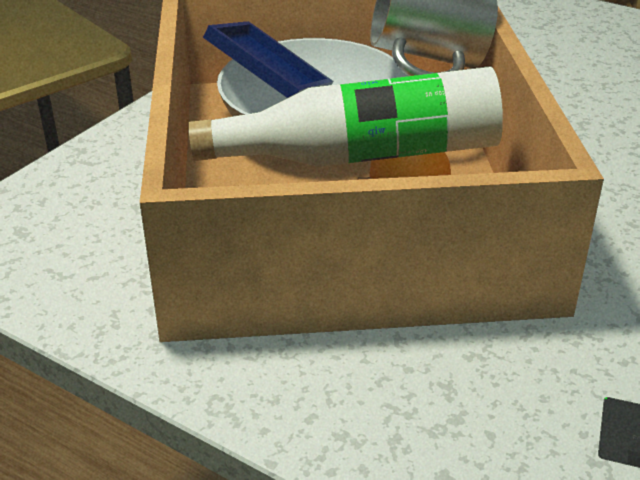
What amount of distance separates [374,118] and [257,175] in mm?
178

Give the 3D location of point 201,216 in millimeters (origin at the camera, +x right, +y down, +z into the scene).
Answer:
(-76, -15, 591)

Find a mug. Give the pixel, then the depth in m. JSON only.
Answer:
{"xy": [435, 31], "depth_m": 0.780}

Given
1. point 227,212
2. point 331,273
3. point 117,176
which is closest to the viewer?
point 227,212

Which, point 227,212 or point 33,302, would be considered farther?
point 33,302

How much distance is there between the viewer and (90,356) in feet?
2.104

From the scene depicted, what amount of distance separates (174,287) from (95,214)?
18.6cm

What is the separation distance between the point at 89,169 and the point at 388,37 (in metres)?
0.292

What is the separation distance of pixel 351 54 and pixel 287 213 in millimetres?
359

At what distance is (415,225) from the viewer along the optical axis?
61.1cm

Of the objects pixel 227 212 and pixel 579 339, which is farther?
pixel 579 339

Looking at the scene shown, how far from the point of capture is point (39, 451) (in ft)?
4.880

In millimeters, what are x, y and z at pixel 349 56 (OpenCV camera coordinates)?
(29, -181, 912)

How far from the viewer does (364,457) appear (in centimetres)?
57.0

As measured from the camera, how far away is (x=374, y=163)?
0.740 m

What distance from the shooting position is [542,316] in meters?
0.671

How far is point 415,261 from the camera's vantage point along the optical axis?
629 millimetres

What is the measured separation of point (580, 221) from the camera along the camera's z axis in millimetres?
621
